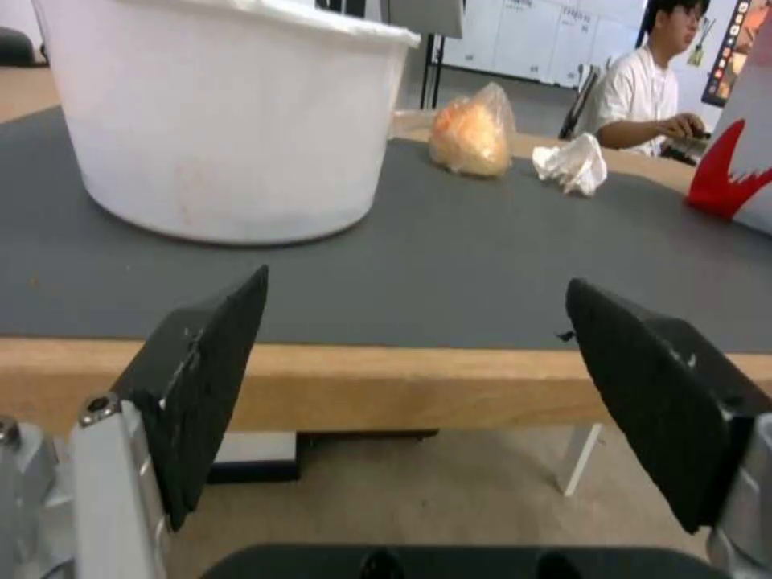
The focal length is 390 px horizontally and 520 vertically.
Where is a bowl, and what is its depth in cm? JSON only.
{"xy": [220, 113], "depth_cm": 17.9}
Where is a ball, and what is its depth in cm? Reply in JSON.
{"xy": [471, 139], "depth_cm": 41.8}
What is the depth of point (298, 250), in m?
0.23
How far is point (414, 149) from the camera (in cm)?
49.2
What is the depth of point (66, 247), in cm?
18.6
